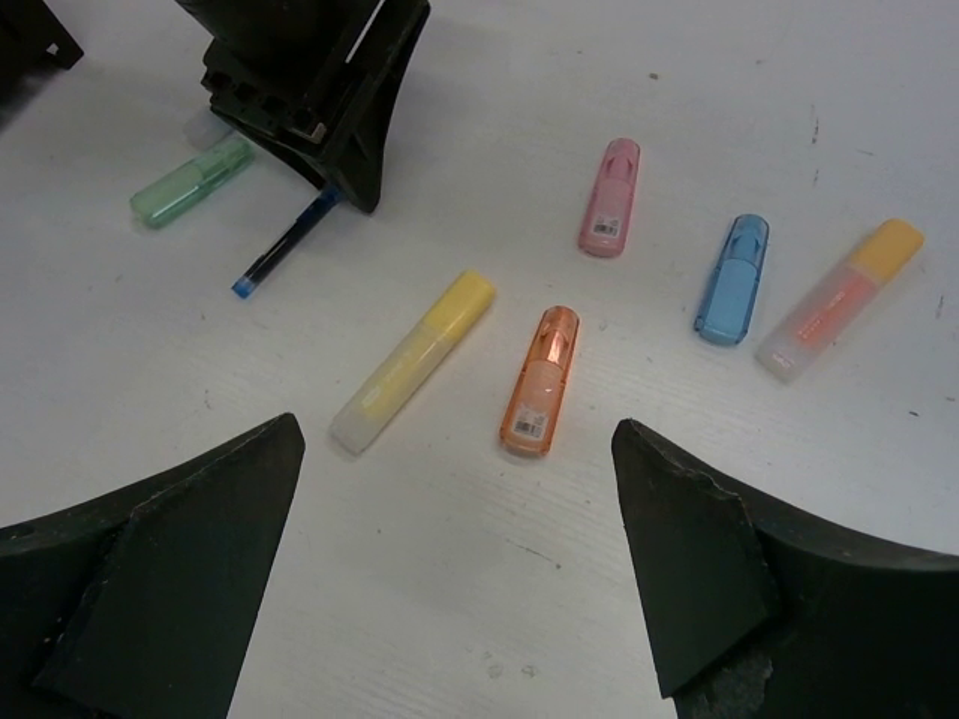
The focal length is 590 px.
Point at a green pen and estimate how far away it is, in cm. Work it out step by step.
Position in the image: (174, 193)
Opposite edges: (183, 164), (204, 199)
Apparent size = √((204 − 183)² + (199 − 164)²) = 41 px
Real size ≈ 2.7 cm
Distance = focal length × real size ÷ apparent size = 590 × 2.7 ÷ 41 = 38.9 cm
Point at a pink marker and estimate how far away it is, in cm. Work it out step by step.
Position in the image: (604, 232)
Opposite edges: (594, 193), (633, 202)
Apparent size = √((633 − 594)² + (202 − 193)²) = 40 px
Real size ≈ 2.4 cm
Distance = focal length × real size ÷ apparent size = 590 × 2.4 ÷ 40 = 35.4 cm
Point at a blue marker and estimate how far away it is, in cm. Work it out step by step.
Position in the image: (727, 306)
Opposite edges: (713, 272), (757, 287)
Apparent size = √((757 − 713)² + (287 − 272)²) = 46 px
Real size ≈ 2.5 cm
Distance = focal length × real size ÷ apparent size = 590 × 2.5 ÷ 46 = 32.1 cm
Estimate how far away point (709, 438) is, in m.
0.303
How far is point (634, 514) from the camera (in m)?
0.132
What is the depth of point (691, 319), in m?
0.330
